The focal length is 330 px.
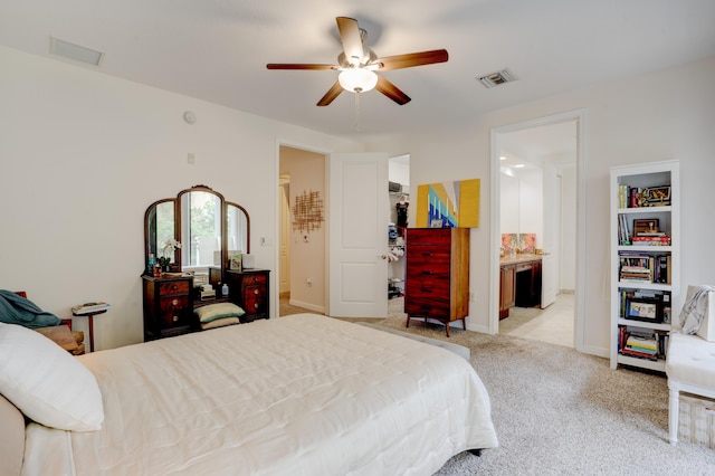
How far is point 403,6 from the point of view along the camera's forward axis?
213 centimetres

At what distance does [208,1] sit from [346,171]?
9.98ft

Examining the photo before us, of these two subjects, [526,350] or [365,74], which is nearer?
[365,74]

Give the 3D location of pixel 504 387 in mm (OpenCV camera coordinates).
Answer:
(1166, 1183, 2648)

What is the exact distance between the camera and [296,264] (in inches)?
229

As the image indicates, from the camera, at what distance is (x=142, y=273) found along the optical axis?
11.0ft

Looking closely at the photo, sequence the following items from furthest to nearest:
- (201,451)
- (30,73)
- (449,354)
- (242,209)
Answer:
(242,209), (30,73), (449,354), (201,451)

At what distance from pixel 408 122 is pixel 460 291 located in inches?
89.9

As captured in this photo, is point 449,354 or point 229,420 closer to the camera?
point 229,420

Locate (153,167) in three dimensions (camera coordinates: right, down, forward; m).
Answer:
(-2.08, -0.72, 3.41)

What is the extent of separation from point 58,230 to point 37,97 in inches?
44.0

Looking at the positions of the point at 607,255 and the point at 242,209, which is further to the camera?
the point at 242,209

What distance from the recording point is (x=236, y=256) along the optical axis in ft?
12.7

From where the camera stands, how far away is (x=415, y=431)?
4.48ft

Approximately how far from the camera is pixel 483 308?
416 centimetres

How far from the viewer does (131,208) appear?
129 inches

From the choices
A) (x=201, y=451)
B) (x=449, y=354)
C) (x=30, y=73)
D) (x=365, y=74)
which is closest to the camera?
(x=201, y=451)

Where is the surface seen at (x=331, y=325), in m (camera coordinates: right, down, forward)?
(-0.18, 0.62, 2.35)

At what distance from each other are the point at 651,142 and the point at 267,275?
406 cm

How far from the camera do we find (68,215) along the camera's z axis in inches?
115

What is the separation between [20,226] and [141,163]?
1065mm

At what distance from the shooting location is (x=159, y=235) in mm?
3457

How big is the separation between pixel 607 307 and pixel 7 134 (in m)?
5.52
